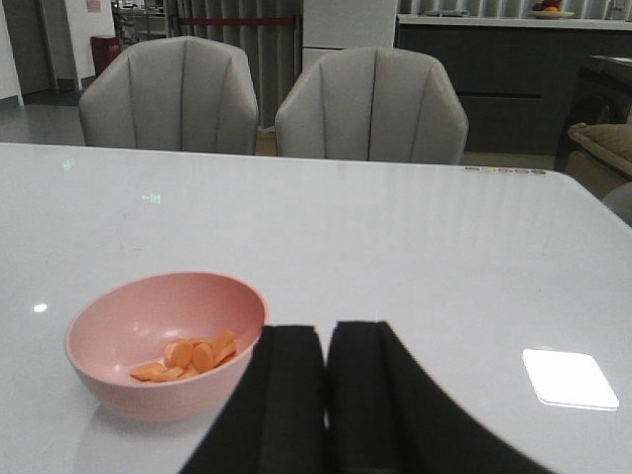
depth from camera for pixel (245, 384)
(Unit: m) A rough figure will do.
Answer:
0.09
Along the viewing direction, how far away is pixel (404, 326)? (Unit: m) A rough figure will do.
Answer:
0.45
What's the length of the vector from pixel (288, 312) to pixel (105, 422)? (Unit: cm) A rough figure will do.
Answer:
18
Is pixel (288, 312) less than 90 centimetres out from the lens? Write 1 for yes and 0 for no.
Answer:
1
